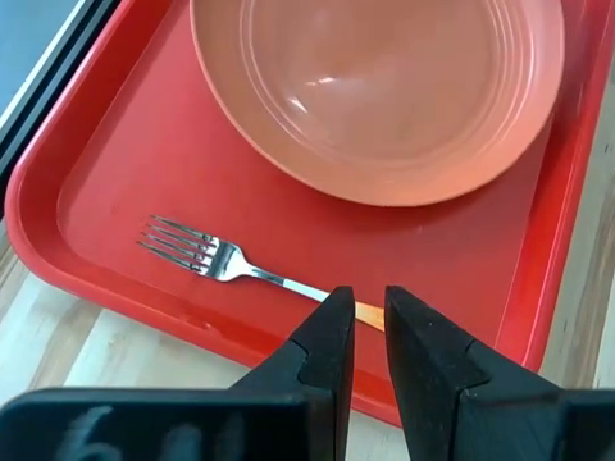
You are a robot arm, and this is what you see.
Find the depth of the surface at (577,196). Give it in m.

That's 0.262 metres.

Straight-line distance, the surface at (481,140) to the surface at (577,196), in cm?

Approximately 7.4 centimetres.

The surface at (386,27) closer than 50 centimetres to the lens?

yes

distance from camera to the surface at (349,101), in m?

Maybe 0.305 metres.

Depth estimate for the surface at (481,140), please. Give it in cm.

Maybe 26.7 centimetres.

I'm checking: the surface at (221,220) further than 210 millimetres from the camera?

yes

